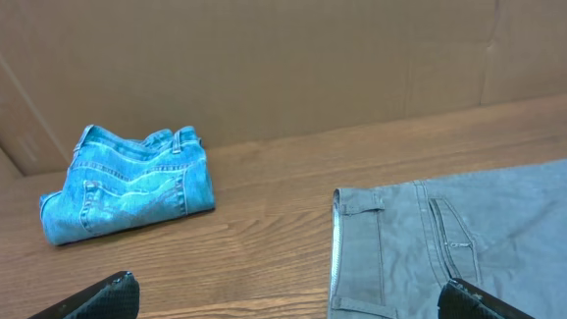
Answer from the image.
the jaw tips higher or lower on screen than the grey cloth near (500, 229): lower
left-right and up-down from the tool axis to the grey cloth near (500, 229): right 8.1 in / down 4.3 in
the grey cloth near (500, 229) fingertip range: 11.7 in
